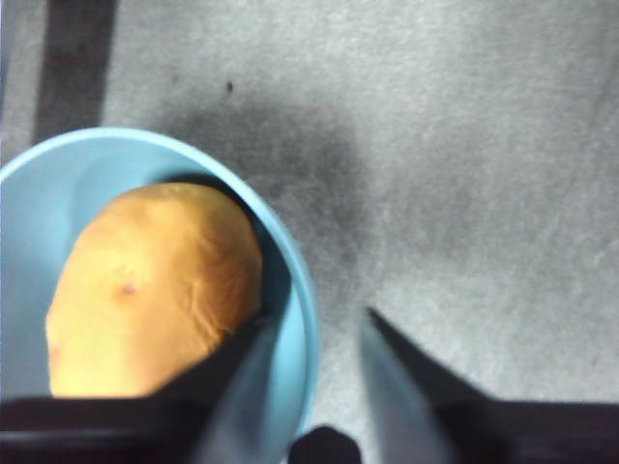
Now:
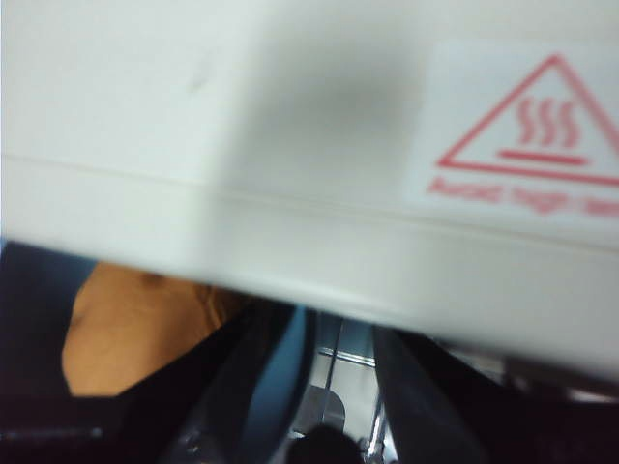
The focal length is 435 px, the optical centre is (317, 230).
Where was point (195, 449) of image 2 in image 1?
on the gripper
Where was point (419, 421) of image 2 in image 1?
on the gripper
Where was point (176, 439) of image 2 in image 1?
on the gripper
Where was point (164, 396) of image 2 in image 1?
on the gripper
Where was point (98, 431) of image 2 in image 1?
on the gripper
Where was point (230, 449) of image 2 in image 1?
on the gripper
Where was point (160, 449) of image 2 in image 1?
on the gripper
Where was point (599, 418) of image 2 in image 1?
on the gripper
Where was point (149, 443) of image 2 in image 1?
on the gripper
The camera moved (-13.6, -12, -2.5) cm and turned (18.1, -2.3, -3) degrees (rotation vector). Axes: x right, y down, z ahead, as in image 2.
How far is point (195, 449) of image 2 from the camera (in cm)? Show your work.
Match in image 1: it moves with the camera, so can't triangulate
Estimated depth ≈ 7.8 cm
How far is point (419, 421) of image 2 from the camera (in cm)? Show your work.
Match in image 1: it moves with the camera, so can't triangulate
Estimated depth ≈ 9.2 cm
